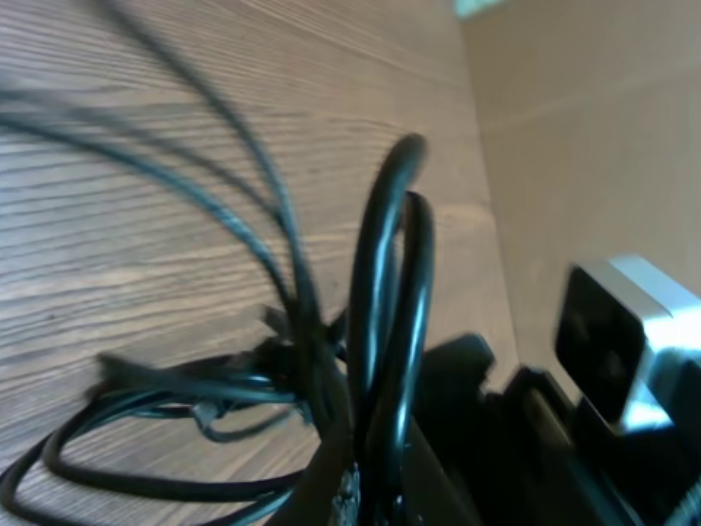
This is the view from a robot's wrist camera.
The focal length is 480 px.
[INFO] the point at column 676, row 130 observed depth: 70.4 centimeters.
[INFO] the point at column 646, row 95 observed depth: 72.0 centimeters.
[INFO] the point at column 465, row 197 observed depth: 78.5 centimeters.
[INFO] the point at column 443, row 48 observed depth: 78.3 centimeters.
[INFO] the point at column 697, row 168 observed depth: 69.6 centimeters.
